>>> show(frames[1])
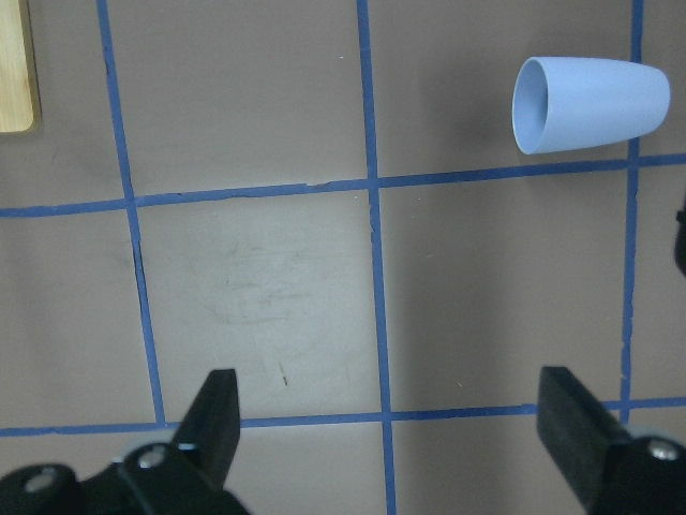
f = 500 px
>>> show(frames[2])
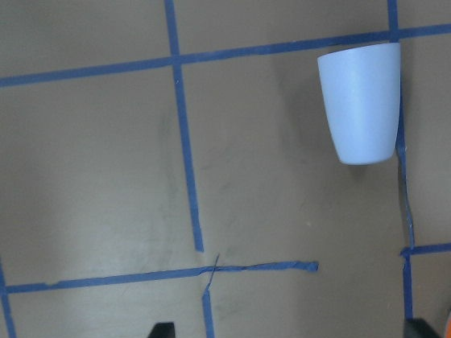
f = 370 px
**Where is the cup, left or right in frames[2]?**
right

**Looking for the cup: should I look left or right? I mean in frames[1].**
right

